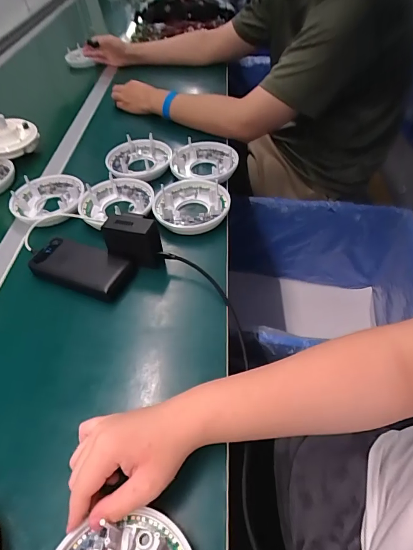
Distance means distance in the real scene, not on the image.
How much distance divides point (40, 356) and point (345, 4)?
2.570ft

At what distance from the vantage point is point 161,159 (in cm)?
73.0

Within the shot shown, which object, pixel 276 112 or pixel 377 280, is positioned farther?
pixel 377 280

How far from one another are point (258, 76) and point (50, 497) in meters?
1.622

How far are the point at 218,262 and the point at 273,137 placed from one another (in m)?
0.450

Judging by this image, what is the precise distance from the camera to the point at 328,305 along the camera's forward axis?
103.2cm

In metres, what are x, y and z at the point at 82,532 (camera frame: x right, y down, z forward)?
(-0.110, 0.230, 0.329)

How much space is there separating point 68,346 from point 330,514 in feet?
1.272

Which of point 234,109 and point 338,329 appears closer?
point 234,109

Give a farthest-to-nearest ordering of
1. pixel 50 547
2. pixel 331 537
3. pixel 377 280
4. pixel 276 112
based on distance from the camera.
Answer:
pixel 377 280 → pixel 276 112 → pixel 331 537 → pixel 50 547

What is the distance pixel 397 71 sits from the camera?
2.458ft

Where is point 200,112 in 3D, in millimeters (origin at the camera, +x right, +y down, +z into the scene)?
(-14, -376, 851)

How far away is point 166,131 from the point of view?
818 millimetres

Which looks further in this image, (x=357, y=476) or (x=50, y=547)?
(x=357, y=476)

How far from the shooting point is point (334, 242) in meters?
0.913

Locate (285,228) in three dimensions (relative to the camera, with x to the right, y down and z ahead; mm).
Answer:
(193, -115, 905)

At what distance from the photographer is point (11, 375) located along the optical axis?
0.464 metres

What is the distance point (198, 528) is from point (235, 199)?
0.668 meters

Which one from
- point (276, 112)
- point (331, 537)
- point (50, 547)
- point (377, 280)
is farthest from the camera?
point (377, 280)

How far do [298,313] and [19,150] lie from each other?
2.634 feet

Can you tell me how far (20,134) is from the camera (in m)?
0.798

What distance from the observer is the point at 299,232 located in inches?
35.71

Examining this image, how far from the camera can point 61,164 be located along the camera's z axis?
114.2 centimetres
